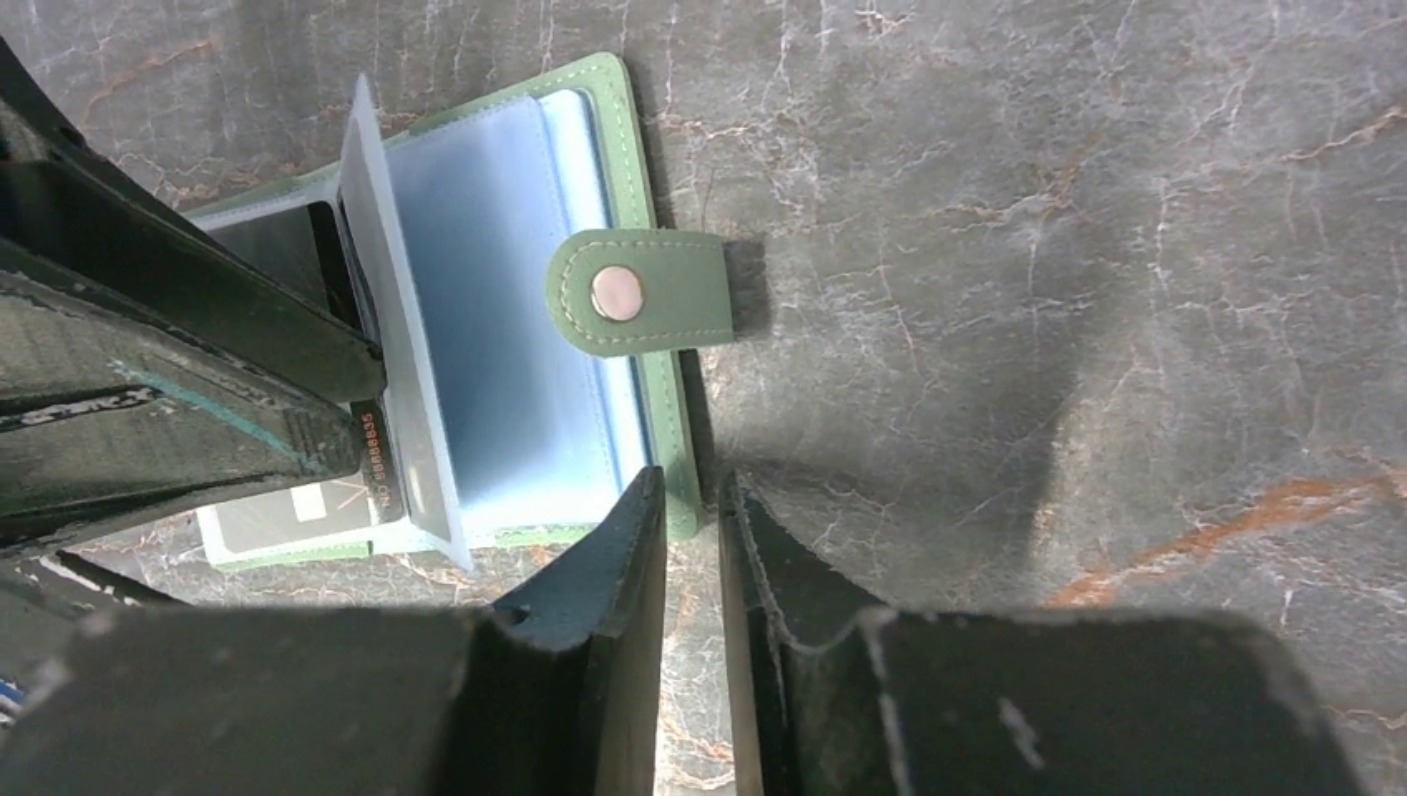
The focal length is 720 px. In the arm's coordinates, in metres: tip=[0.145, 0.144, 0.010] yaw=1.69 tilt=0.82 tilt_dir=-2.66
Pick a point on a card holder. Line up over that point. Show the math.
Card holder: at (550, 388)
Going straight down, the gripper lands at: (705, 472)
Offset right in the picture: about -0.035 m
Offset up in the picture: about 0.018 m
Picture right, in the arm's axes = (cos(yaw), sin(yaw)) = (cos(1.69), sin(1.69)) = (-0.119, 0.993)
Picture up, in the arm's axes = (-sin(yaw), cos(yaw)) = (-0.993, -0.119)
Move = offset right * picture right + offset up * picture up = -0.035 * (-0.119, 0.993) + 0.018 * (-0.993, -0.119) = (-0.014, -0.037) m
New position = tip + move = (0.145, 0.144) + (-0.014, -0.037) = (0.131, 0.107) m
Distance to move = sqrt((-0.014)^2 + (-0.037)^2) = 0.040 m
Lined up before moving (within 0.02 m)? 0.040 >= 0.02, so no
